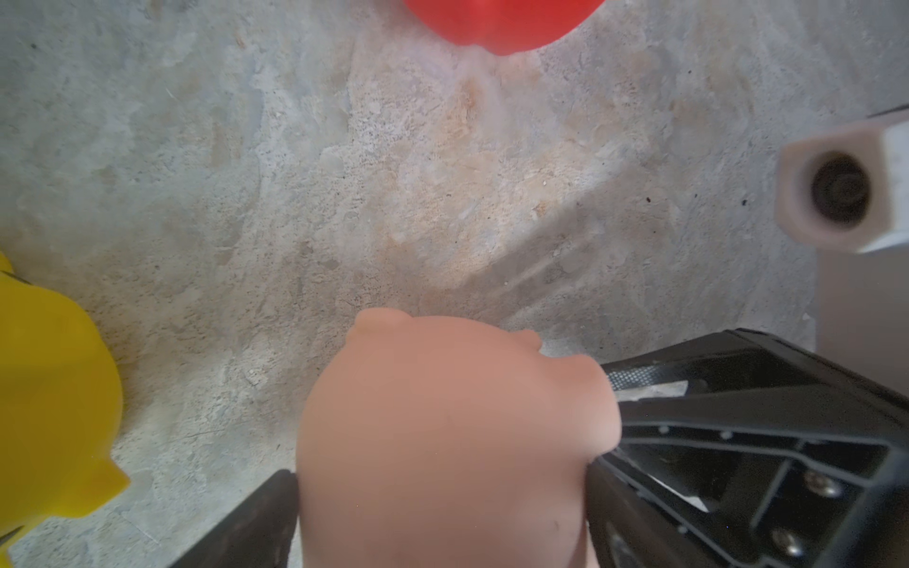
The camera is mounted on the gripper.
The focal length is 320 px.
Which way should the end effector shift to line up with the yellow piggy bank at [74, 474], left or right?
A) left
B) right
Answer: A) left
